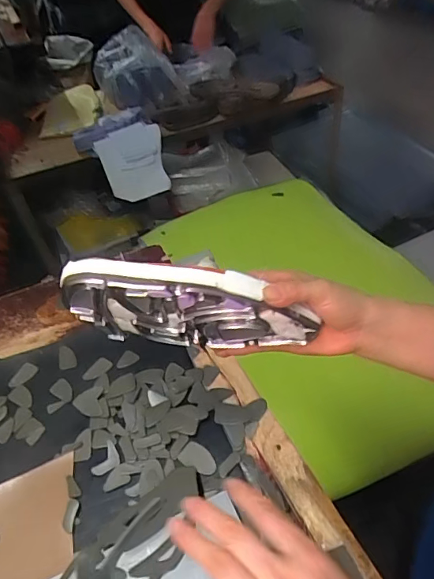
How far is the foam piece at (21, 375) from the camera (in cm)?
57.0
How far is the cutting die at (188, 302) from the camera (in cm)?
37.3
